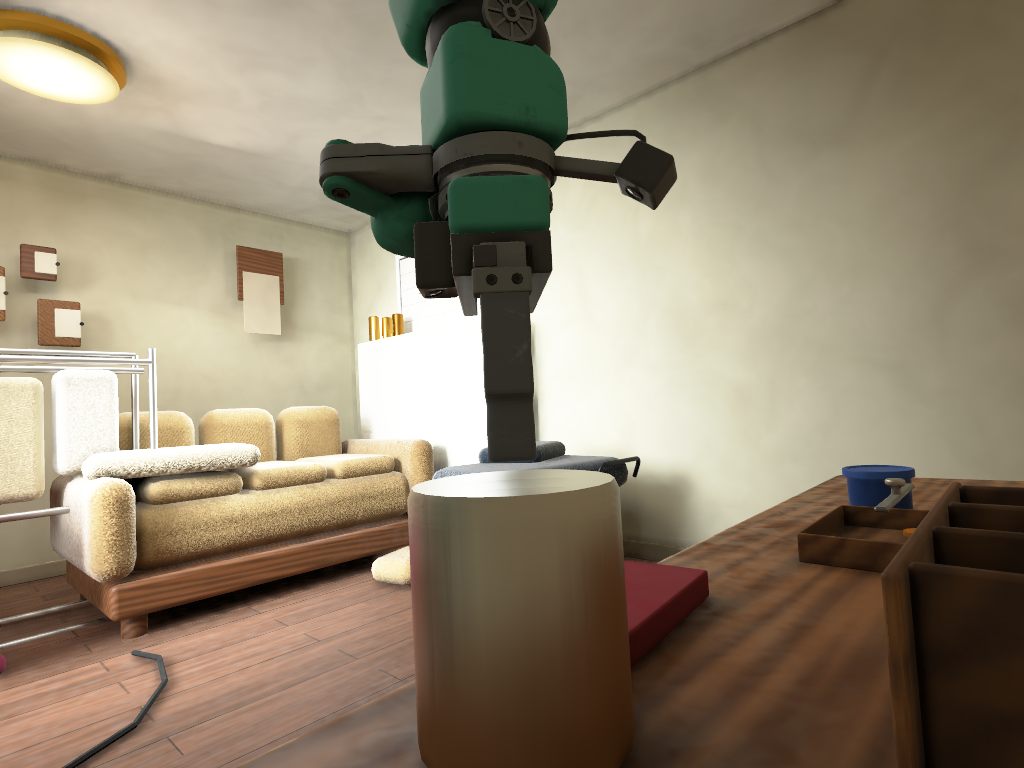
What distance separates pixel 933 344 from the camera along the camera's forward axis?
2.344 metres

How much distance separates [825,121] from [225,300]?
13.997 feet

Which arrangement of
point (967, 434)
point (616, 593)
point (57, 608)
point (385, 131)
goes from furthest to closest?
point (385, 131) > point (57, 608) > point (967, 434) > point (616, 593)

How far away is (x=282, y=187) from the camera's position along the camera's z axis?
428.7cm

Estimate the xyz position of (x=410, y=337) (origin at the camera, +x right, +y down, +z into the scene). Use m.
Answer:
(-0.740, -0.339, 4.080)

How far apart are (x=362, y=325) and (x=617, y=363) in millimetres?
2811

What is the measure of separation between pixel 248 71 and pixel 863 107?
9.732ft

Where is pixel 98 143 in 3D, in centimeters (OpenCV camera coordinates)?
(-257.8, -149.9, 348.9)

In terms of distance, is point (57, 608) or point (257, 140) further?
point (257, 140)

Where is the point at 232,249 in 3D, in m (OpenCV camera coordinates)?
(-2.291, -1.103, 4.588)

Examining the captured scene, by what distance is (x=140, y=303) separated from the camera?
13.385ft

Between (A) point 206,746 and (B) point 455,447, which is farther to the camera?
(B) point 455,447

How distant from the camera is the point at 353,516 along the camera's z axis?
3301 mm

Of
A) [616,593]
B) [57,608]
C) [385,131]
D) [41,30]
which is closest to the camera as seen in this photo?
[616,593]

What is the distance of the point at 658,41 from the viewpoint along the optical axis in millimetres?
2795

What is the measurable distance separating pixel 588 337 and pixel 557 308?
0.321 meters

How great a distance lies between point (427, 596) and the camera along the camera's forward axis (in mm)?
233

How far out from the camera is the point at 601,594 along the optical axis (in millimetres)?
230

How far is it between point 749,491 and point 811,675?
2.794 meters

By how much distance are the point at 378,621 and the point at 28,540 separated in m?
2.681

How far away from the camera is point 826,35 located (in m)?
2.615

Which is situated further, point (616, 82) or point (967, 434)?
point (616, 82)

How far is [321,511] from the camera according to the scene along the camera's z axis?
3144mm
